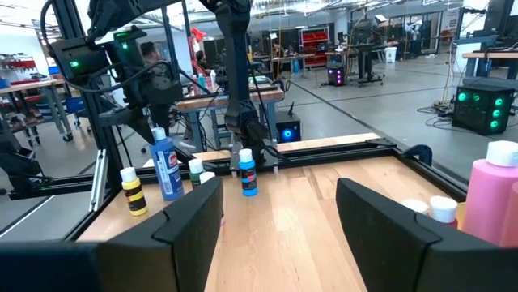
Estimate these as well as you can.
Question: Which way, right or left, should the white cap seen at (443,212) be shifted to be centred horizontally in the image?
Answer: Left

Question: To sit in the horizontal centre of the image, should the pink bottle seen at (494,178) move right or left?
Answer: Left

Question: Gripper should back off from the white cap seen at (443,212). Down or up in the image?
Answer: Up

